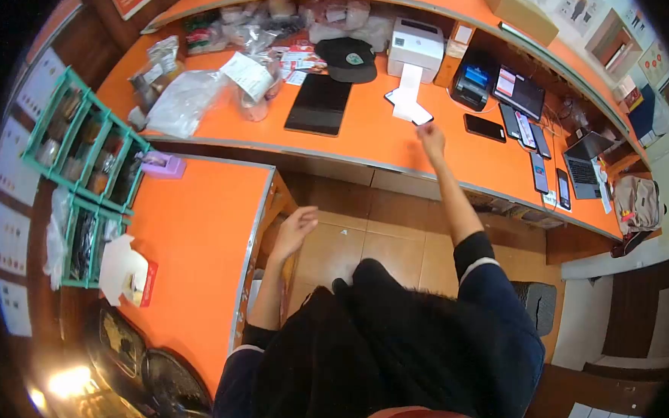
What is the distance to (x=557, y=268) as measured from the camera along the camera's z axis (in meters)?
1.23

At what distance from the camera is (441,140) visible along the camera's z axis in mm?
481

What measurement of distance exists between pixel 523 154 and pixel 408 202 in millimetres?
799

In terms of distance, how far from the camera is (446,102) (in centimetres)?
68.5

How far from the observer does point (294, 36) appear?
2.480 ft

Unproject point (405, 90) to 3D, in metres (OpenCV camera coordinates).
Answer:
(0.222, -0.383, 0.658)

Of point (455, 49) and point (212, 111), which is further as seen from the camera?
point (212, 111)

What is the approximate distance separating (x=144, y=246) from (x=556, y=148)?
169.2 centimetres

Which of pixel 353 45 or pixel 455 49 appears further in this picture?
pixel 353 45

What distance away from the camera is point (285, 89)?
2.240ft

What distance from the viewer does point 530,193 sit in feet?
1.89

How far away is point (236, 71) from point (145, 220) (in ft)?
2.07

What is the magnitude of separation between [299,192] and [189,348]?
117.3cm

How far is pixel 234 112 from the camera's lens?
64.7cm

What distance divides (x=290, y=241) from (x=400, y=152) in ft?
1.33

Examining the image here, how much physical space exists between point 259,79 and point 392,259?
1.25m

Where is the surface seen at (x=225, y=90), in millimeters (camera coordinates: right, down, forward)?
(-380, -408, 665)

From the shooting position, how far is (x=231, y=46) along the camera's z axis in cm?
78.0

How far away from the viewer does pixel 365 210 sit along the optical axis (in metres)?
1.52

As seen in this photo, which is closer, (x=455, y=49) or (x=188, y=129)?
(x=455, y=49)

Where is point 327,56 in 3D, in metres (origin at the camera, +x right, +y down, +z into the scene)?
(-0.032, -0.553, 0.713)
